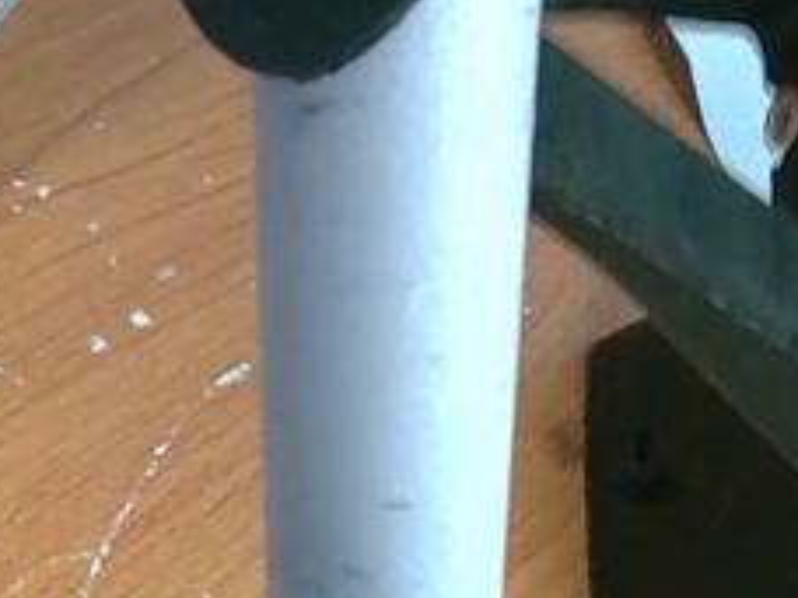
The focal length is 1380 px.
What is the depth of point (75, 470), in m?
0.270
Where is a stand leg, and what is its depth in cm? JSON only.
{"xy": [393, 162], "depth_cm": 5.9}
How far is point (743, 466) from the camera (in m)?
0.321
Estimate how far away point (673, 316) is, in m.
0.121
